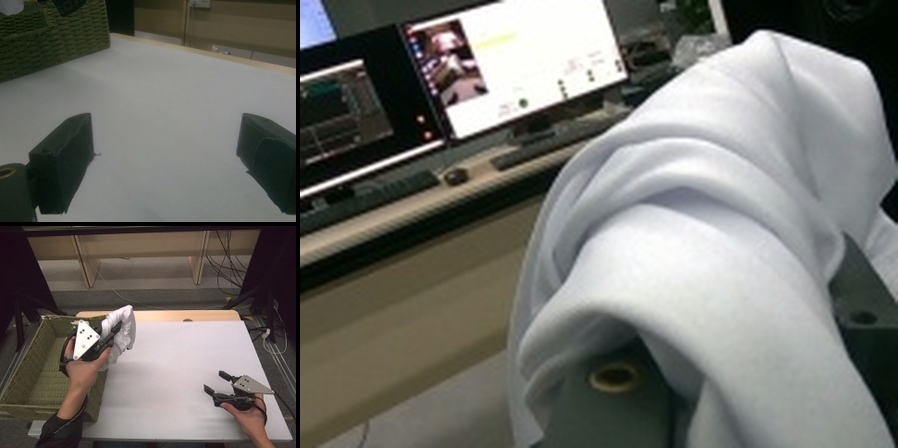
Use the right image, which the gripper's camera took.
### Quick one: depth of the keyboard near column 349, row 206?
About 189.3 centimeters.

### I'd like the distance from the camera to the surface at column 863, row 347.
About 8.1 centimeters.

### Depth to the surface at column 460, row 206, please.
About 157.2 centimeters.

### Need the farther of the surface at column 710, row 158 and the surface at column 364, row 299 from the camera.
The surface at column 364, row 299.

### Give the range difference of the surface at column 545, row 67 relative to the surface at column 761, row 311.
About 200.1 centimeters.

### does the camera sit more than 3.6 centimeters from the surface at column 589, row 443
Yes.

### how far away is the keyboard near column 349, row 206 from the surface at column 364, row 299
About 29.6 centimeters.

